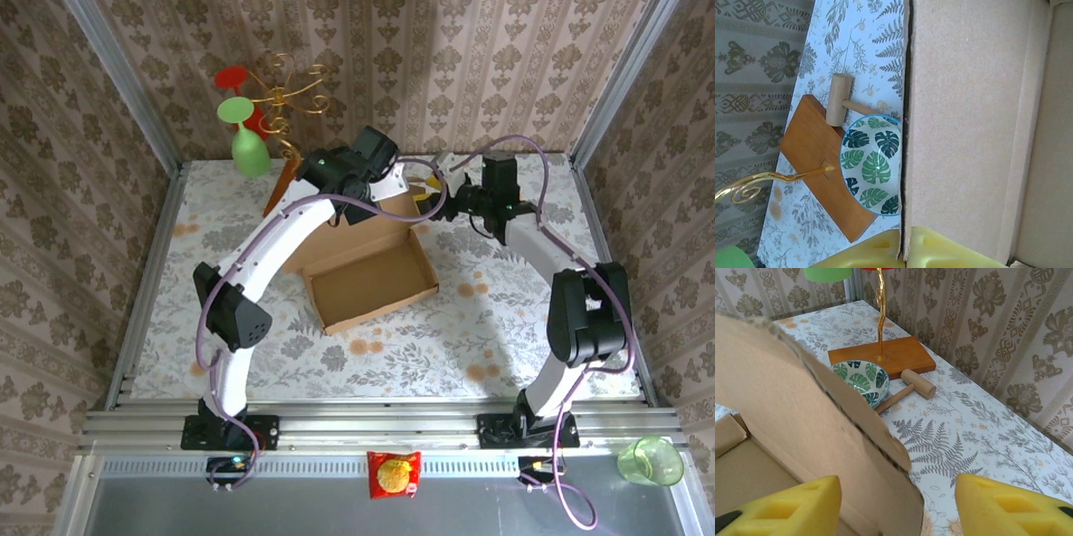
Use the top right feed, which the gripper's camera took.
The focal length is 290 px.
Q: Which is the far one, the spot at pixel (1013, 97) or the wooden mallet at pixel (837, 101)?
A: wooden mallet at pixel (837, 101)
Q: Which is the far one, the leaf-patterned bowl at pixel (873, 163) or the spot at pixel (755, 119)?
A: spot at pixel (755, 119)
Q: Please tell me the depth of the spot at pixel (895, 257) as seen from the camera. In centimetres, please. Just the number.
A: 7.1
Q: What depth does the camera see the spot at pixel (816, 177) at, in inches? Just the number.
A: 18.2
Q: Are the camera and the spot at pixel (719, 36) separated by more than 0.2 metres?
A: Yes
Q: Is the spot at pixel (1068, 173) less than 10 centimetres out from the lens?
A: No
